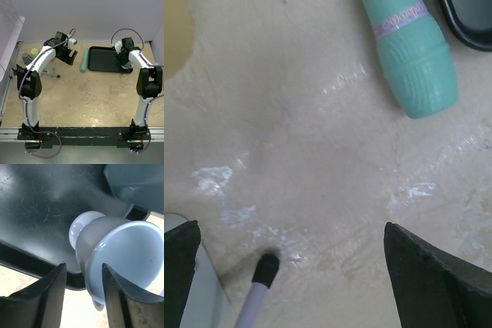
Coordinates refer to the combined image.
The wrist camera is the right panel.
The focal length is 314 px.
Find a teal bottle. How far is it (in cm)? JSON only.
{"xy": [415, 59], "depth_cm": 19.7}
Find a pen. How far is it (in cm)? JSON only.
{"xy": [258, 289], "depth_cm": 25.5}
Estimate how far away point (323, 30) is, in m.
0.230
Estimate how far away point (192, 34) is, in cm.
22.7
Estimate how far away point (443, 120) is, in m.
0.250
